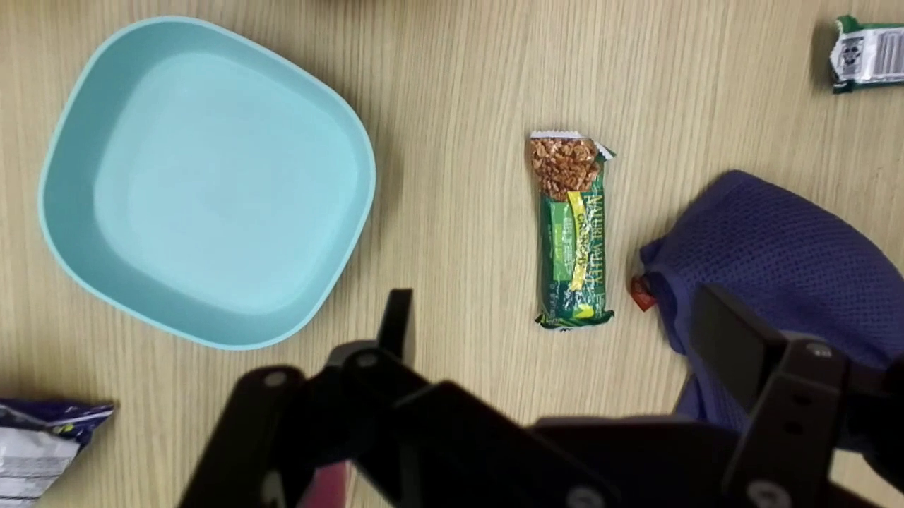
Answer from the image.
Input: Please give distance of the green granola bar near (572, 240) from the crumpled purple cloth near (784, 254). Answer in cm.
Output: 12.6 centimetres
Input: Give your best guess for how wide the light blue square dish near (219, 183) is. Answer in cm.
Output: 18.5 centimetres
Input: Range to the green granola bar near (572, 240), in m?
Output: 0.342 metres
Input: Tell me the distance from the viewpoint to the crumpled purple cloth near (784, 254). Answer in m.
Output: 0.312 metres
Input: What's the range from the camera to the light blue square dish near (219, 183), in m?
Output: 0.344 metres
